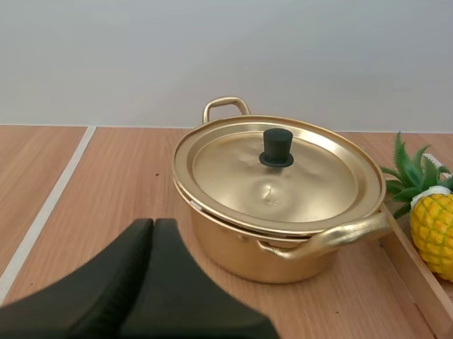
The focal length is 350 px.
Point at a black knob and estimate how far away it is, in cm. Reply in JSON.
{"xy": [277, 147], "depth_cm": 27.1}
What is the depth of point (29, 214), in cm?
33.9
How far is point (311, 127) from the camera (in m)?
0.343
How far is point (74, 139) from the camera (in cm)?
46.9
